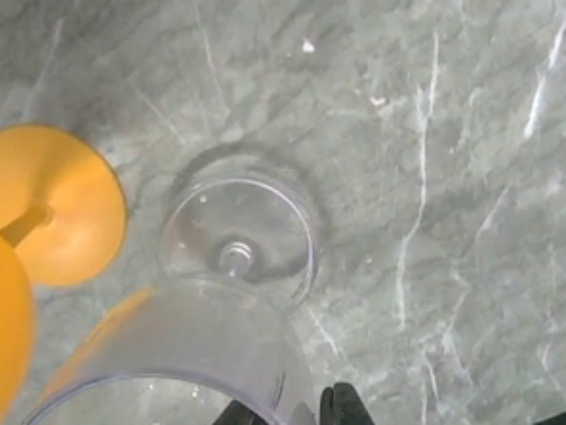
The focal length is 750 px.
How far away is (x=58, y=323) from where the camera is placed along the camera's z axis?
1.197 feet

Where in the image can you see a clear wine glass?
[166,395]

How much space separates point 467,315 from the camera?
1.133 feet

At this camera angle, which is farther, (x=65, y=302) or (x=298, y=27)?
(x=65, y=302)

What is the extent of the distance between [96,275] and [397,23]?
17.5 centimetres

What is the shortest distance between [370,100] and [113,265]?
0.140 metres

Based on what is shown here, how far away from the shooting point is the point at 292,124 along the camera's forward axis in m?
0.324

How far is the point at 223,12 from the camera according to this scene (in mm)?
312

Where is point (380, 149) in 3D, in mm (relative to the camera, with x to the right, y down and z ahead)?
(42, -26, 324)

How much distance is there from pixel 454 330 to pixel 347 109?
116 millimetres

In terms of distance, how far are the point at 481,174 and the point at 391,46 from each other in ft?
0.218

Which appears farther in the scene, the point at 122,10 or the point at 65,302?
the point at 65,302

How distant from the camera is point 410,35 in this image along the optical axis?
1.011 feet

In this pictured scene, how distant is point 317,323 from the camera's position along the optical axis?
13.90 inches

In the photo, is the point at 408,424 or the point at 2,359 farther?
the point at 408,424

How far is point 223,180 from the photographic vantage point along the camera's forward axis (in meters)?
0.334

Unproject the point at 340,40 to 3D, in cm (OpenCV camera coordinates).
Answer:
(2.3, -6.8, 31.2)

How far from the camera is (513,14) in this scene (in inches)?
11.90
